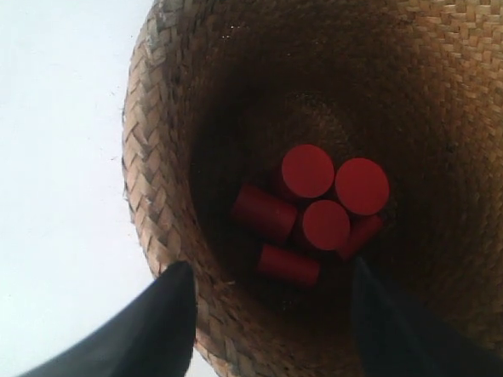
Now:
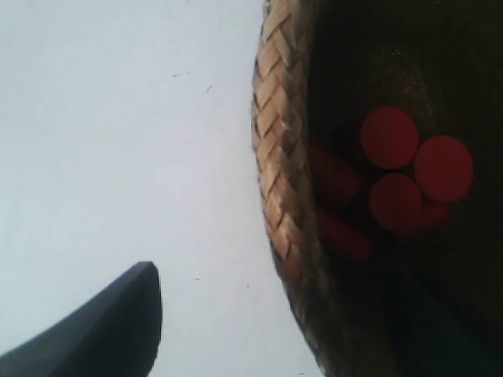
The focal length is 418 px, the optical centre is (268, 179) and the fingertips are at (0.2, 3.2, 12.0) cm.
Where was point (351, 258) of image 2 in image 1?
[303, 283]
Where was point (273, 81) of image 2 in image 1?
[135, 170]
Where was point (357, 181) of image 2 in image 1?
[291, 213]
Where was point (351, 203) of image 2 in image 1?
[291, 235]
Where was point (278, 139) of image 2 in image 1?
[146, 211]
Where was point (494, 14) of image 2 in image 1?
[361, 54]
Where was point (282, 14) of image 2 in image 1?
[132, 122]
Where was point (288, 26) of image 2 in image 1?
[138, 130]
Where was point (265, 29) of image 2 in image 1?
[123, 135]
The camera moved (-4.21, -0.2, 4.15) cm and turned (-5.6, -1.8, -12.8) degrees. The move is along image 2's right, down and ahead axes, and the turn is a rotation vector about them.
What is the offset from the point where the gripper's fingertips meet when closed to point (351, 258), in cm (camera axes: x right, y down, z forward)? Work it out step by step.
In image 1: (303, 283)
Lens distortion: small
With the camera's turn undone = (303, 283) rotated by (5.6, 1.8, 12.8) degrees = (296, 247)
Parallax in x = 296 − 351 = -55 px
Pixels from centre = 296 − 268 = 28 px
Depth = (focal length × move right − pixels from centre × move ahead) ÷ parallax = (418 × (-4.21) − 28 × 4.15) ÷ (-55) = (-1759.78 − 116.2) ÷ (-55) = -1875.98 ÷ (-55) = 34.1 cm
Right of the camera = (x − centre x) × depth ÷ focal length = (351 − 268) × 34.1 ÷ 418 = 6.8 cm
Down from the camera = (y − centre y) × depth ÷ focal length = (258 − 179) × 34.1 ÷ 418 = 6.4 cm
Offset = (right, down, depth) − fingertips = (6.8, 6.4, 34.1) − (0.2, 3.2, 12.0) = (6.6, 3.2, 22.1) cm
Between the fingers? no
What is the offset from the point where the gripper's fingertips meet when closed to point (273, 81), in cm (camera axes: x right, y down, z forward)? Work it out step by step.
In image 1: (135, 170)
Lens distortion: small
With the camera's turn undone = (135, 170) rotated by (5.6, 1.8, 12.8) degrees = (158, 102)
Parallax in x = 158 − 273 = -115 px
Pixels from centre = 158 − 268 = -110 px
Depth = (focal length × move right − pixels from centre × move ahead) ÷ parallax = (418 × (-4.21) − (-110) × 4.15) ÷ (-115) = (-1759.78 − (-456.5)) ÷ (-115) = -1303.28 ÷ (-115) = 11.3 cm
Right of the camera = (x − centre x) × depth ÷ focal length = (273 − 268) × 11.3 ÷ 418 = 0.1 cm
Down from the camera = (y − centre y) × depth ÷ focal length = (81 − 179) × 11.3 ÷ 418 = -2.6 cm
Offset = (right, down, depth) − fingertips = (0.1, -2.6, 11.3) − (0.2, 3.2, 12.0) = (-0.1, -5.8, -0.7) cm
Between the fingers? no
